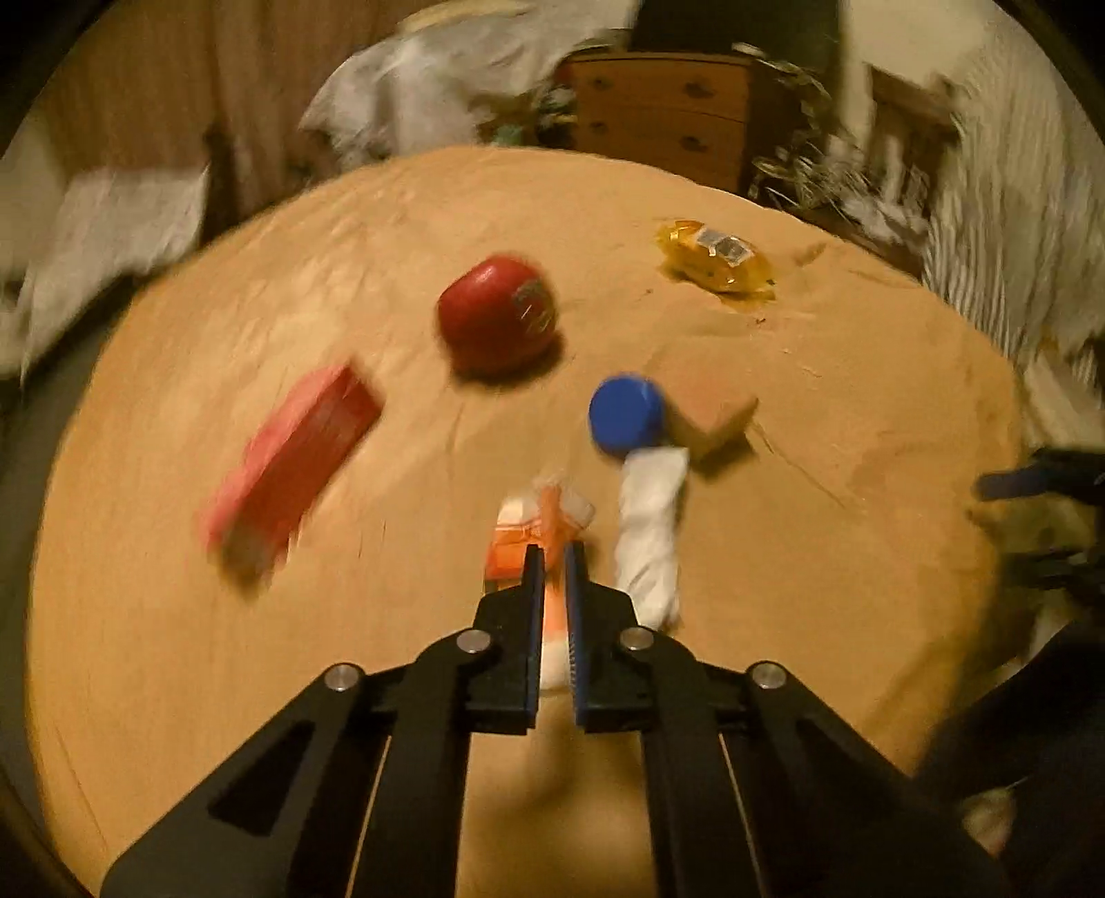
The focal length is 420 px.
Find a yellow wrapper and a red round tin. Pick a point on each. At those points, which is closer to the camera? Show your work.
Yellow wrapper: at (715, 260), depth ≈ 28.8 cm
Red round tin: at (498, 315), depth ≈ 22.1 cm
Comparison: 22.1 < 28.8
Closer: red round tin
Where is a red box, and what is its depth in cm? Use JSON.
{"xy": [291, 463], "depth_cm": 18.4}
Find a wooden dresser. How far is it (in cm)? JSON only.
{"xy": [664, 118], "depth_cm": 101.3}
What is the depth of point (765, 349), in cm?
26.2
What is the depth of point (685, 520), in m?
0.188
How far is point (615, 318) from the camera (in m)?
0.292
